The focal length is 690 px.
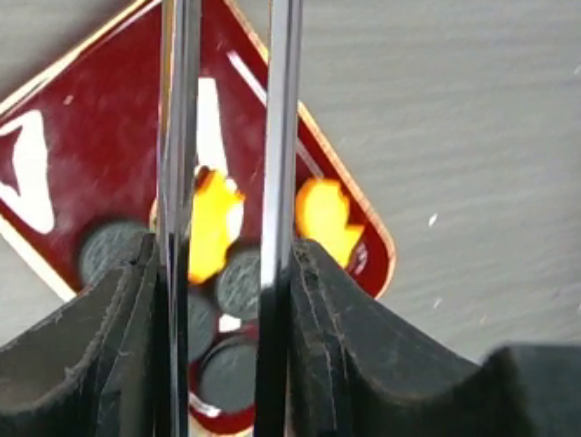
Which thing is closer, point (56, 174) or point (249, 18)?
point (56, 174)

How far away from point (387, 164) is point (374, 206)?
0.095ft

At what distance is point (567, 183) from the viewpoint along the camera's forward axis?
1.809 feet

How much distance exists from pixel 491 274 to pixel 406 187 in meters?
0.111

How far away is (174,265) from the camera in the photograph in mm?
124

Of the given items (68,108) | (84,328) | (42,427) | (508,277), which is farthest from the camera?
(508,277)

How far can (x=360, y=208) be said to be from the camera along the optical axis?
437 millimetres

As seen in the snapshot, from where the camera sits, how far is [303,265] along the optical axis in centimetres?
11.6

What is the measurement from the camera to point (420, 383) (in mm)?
70

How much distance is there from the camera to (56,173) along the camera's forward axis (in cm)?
34.9

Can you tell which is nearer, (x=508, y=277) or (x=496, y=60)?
(x=496, y=60)

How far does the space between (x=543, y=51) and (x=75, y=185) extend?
35.7 centimetres

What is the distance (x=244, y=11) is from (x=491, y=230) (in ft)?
0.832

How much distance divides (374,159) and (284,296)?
0.348 meters

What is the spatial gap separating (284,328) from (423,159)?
374mm

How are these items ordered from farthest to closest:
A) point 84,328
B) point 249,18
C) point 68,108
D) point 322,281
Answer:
point 249,18
point 68,108
point 322,281
point 84,328

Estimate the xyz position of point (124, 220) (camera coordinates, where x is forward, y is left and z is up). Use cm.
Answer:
(36.8, 9.1, -0.1)

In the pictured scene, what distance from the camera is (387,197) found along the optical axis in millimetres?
464

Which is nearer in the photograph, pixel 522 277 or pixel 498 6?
pixel 498 6

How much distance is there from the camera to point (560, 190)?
0.550 meters

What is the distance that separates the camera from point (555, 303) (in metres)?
0.570

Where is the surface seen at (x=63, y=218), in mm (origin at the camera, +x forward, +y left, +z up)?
(356, 120, 0)

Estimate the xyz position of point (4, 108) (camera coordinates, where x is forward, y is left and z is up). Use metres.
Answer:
(0.314, 0.137, 0.052)
